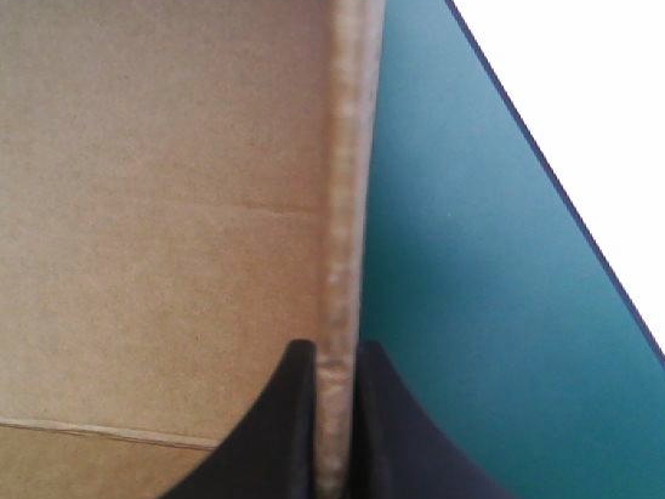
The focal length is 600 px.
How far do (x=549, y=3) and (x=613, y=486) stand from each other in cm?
17.6

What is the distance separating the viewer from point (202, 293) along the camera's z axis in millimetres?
182

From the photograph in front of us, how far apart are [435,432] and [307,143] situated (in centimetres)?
10.0

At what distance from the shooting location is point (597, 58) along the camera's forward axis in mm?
211

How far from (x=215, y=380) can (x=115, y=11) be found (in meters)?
0.112

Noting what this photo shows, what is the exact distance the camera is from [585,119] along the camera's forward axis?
0.213m

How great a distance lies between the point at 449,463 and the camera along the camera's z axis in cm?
7.9

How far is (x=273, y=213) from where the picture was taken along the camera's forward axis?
0.174 m

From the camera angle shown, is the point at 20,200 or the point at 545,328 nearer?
the point at 20,200

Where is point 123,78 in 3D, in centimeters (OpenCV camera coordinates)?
(-5.8, -4.8, 16.6)

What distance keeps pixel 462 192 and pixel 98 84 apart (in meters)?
0.127

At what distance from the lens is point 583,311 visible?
0.220 m

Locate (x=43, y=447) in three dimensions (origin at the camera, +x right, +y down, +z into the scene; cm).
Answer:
(-9.4, 6.4, 19.9)

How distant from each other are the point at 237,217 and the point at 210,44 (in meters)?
0.049

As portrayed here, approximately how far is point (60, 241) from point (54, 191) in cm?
1.5

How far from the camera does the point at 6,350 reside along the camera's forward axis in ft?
0.642

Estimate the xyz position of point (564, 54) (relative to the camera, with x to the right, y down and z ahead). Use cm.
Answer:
(8.2, -6.9, 21.2)

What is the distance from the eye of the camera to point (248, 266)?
0.179 meters

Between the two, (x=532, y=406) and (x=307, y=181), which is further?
(x=532, y=406)

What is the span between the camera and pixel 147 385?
194 millimetres
